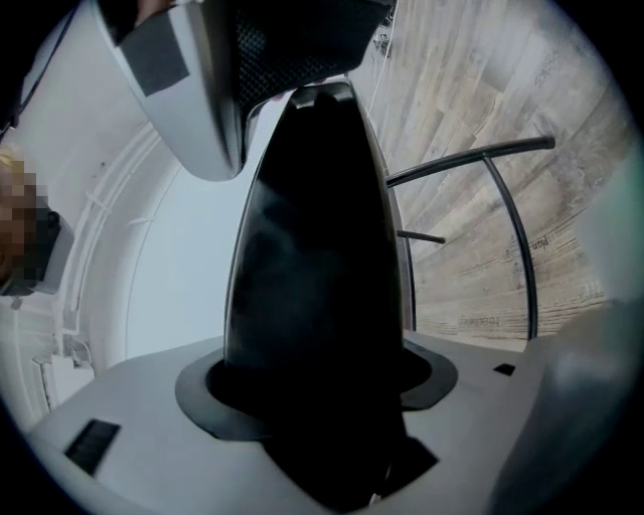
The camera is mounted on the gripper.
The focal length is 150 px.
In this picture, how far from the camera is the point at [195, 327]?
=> 614 millimetres
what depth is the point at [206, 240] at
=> 784 millimetres
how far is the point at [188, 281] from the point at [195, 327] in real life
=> 266 millimetres
